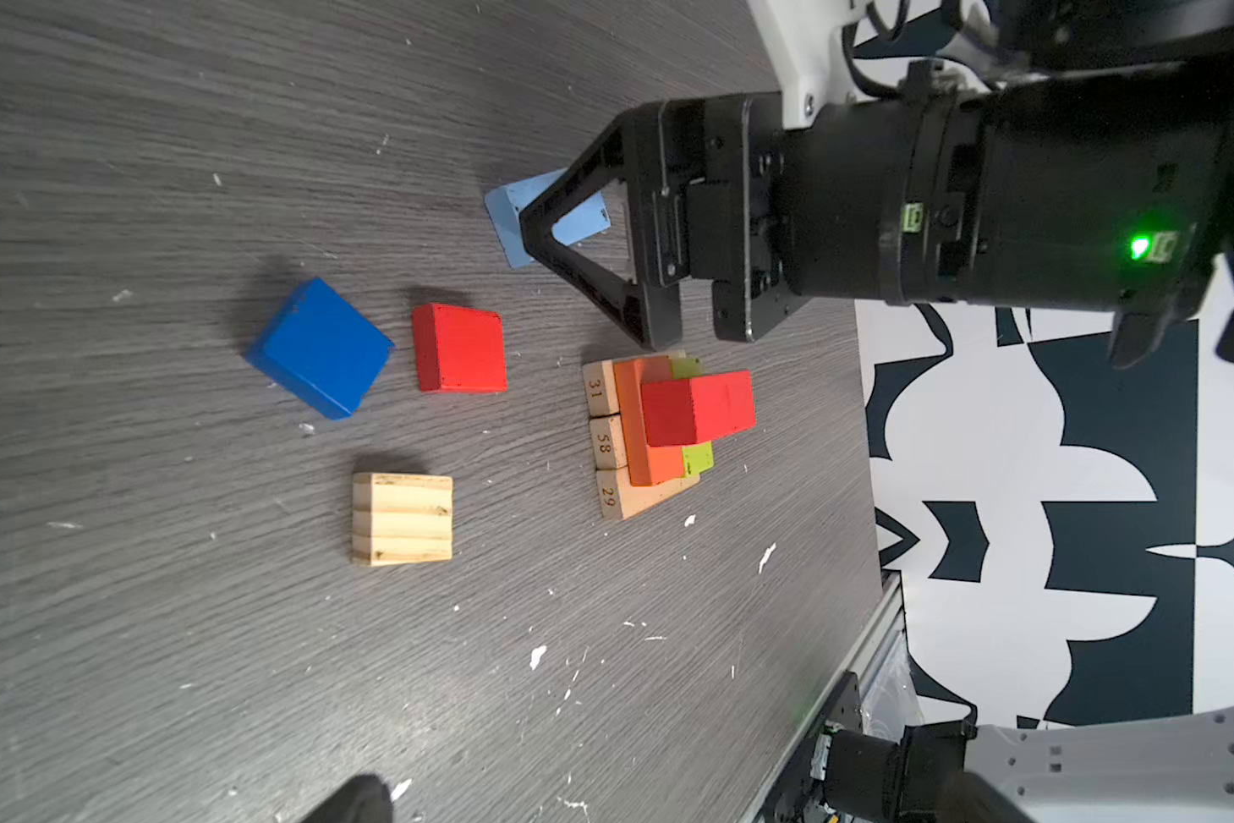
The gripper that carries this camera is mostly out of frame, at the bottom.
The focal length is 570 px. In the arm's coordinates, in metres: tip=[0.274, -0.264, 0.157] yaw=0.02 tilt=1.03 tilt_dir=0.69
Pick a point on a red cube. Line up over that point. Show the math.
Red cube: pixel (454, 332)
Where the gripper would land: (294, 685)
Error right in the picture ≈ 0.041 m
Error up in the picture ≈ 0.115 m
Picture right, in the arm's axes = (cos(yaw), sin(yaw)) = (cos(0.02), sin(0.02)) = (1.000, 0.020)
Picture up, in the arm's axes = (-sin(yaw), cos(yaw)) = (-0.020, 1.000)
Move = error right × picture right + error up × picture up = 0.041 × (1.000, 0.020) + 0.115 × (-0.020, 1.000) = (0.039, 0.116) m
New position = tip + move = (0.274, -0.264) + (0.039, 0.116) = (0.313, -0.148) m
Distance to move = √(0.039² + 0.116²) = 0.122 m
Already lined up (within 0.02 m)? 0.122 ≥ 0.02, so no
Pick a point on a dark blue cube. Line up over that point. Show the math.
Dark blue cube: pixel (319, 350)
Where the gripper would land: (294, 685)
Error right in the picture ≈ -0.005 m (measured in the arm's xy plane; from this camera angle, the point appears right of the landing spot)
Error up in the picture ≈ 0.097 m
Picture right, in the arm's axes = (cos(yaw), sin(yaw)) = (cos(0.02), sin(0.02)) = (1.000, 0.020)
Picture up, in the arm's axes = (-sin(yaw), cos(yaw)) = (-0.020, 1.000)
Move = error right × picture right + error up × picture up = -0.005 × (1.000, 0.020) + 0.097 × (-0.020, 1.000) = (-0.007, 0.097) m
New position = tip + move = (0.274, -0.264) + (-0.007, 0.097) = (0.267, -0.167) m
Distance to move = √((-0.007)² + 0.097²) = 0.097 m
Already lined up (within 0.02 m)? 0.097 ≥ 0.02, so no
